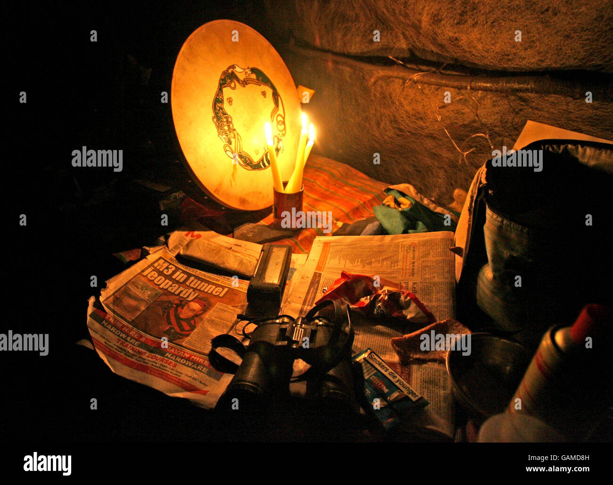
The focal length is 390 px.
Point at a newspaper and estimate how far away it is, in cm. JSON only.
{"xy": [172, 315], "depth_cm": 62.7}
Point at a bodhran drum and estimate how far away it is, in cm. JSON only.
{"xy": [233, 112], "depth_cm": 80.6}
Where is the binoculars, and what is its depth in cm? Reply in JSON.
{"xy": [285, 351], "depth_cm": 50.0}
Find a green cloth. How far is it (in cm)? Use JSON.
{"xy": [410, 217], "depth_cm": 82.7}
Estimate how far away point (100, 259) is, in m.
0.763
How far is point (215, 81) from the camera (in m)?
0.771
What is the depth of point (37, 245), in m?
0.825
